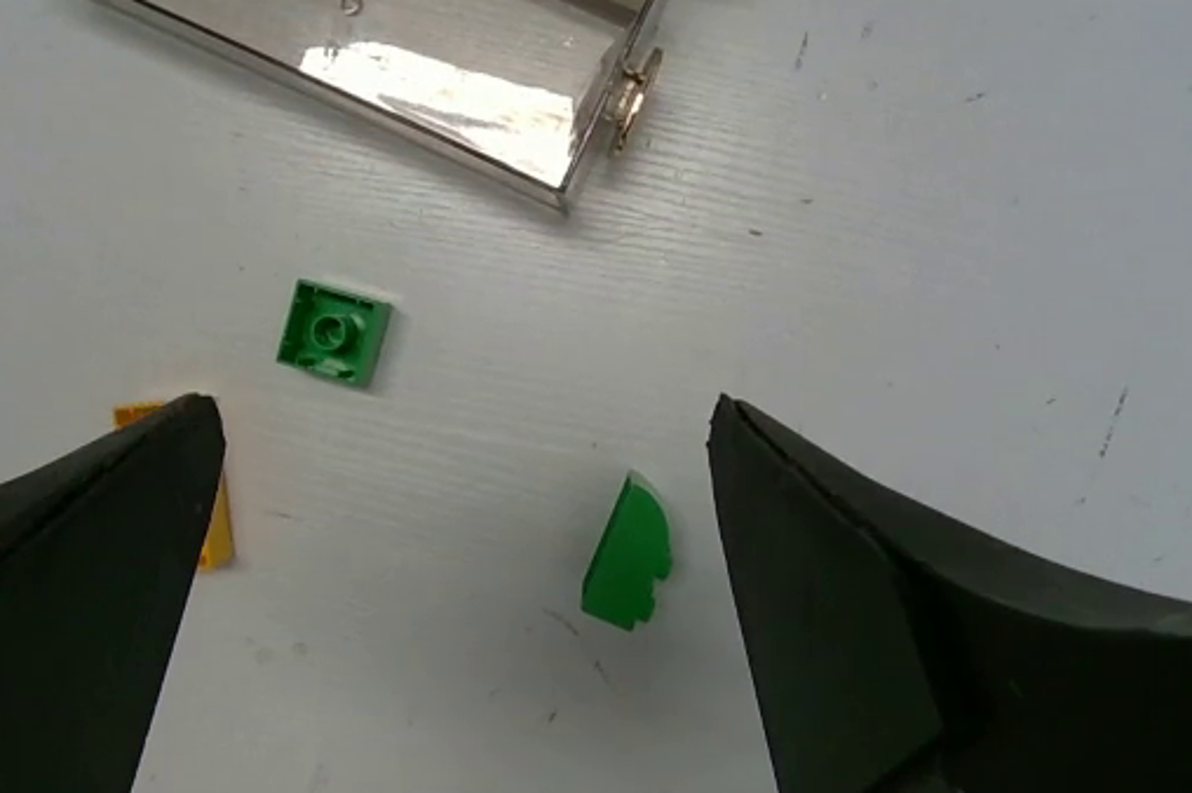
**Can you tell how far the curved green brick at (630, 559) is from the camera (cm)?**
The camera is 31.2 cm from the curved green brick at (630, 559).

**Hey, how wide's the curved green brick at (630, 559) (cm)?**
Just about 2.6 cm.

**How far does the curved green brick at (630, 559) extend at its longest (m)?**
Approximately 0.047 m.

